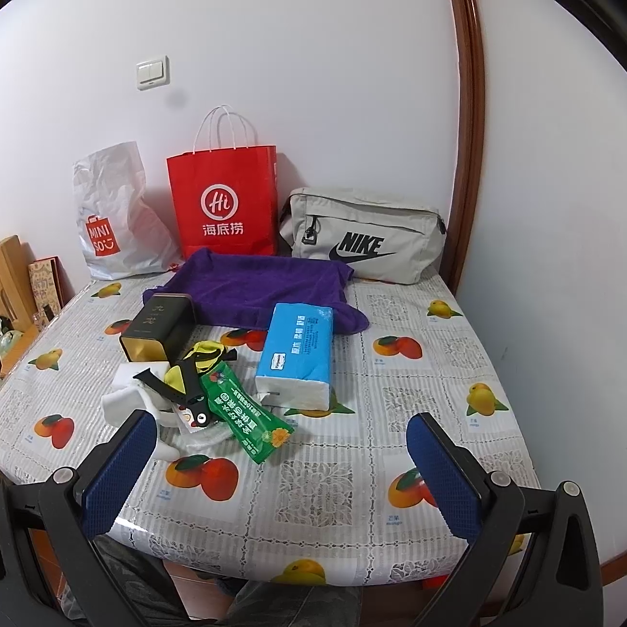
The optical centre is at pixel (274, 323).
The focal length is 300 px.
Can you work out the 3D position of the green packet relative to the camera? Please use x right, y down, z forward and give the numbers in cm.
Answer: (-2.8, 10.7, 30.5)
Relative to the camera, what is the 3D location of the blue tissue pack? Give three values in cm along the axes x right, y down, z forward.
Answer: (1.3, 5.0, 34.4)
